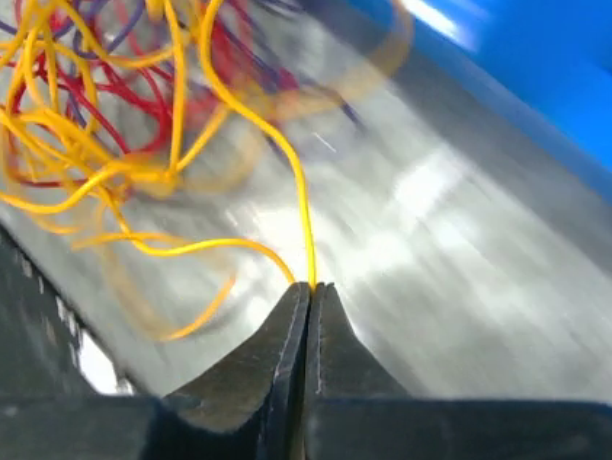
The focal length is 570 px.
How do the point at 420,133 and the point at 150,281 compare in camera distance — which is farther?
the point at 150,281

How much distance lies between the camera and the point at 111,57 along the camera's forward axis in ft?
0.669

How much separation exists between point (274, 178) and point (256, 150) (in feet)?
0.038

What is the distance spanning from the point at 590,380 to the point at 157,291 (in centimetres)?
14.4

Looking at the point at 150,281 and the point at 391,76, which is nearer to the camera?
the point at 391,76

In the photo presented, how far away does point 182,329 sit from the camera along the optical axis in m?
0.201

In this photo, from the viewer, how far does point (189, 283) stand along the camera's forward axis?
0.201 metres

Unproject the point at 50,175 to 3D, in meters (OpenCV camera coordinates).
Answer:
(-0.094, -0.020, 0.215)

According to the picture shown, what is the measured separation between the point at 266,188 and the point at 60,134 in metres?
0.072

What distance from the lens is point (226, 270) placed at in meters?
0.197

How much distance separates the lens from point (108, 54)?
0.671 feet

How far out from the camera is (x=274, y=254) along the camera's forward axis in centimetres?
19.1

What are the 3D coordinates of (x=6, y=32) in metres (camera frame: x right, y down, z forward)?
(-0.118, -0.078, 0.229)

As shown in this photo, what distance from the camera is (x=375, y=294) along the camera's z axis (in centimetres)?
18.2

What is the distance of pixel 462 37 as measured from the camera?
121 millimetres

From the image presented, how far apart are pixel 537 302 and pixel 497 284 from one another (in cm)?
1.2

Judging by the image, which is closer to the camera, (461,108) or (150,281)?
(461,108)

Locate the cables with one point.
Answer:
[47,85]
